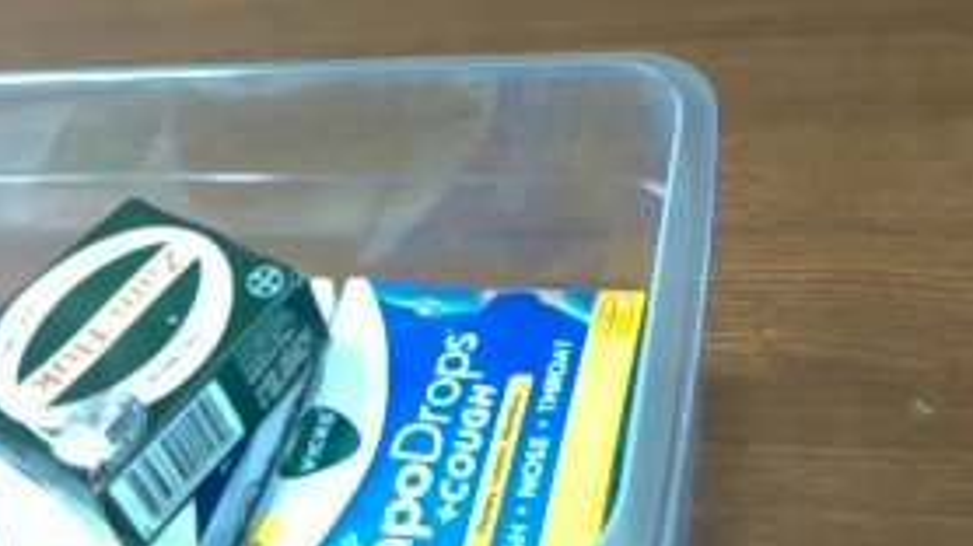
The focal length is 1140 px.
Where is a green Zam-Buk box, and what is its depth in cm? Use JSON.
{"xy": [127, 369], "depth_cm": 24.2}
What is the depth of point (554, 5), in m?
0.453
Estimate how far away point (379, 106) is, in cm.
27.4
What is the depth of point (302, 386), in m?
0.267
